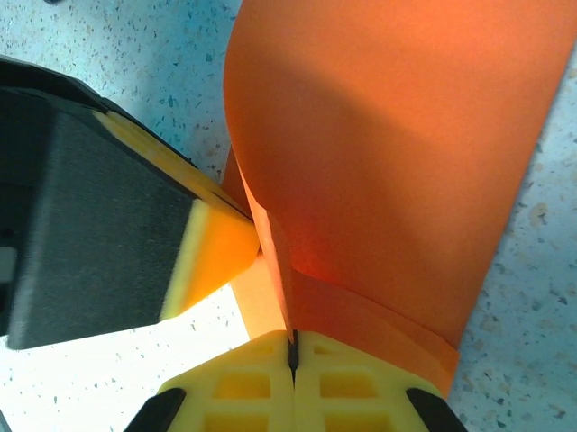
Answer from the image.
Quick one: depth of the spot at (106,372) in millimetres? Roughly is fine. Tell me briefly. It's 182 mm away.
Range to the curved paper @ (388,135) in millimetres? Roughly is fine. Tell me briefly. Maybe 102 mm.
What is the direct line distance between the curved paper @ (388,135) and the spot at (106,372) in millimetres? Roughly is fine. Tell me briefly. They're about 180 mm apart.
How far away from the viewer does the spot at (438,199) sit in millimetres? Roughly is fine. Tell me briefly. Around 95 mm.
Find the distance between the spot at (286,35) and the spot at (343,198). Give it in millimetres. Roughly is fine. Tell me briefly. It comes to 60 mm.
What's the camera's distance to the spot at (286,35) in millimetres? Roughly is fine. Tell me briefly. Around 120 mm.
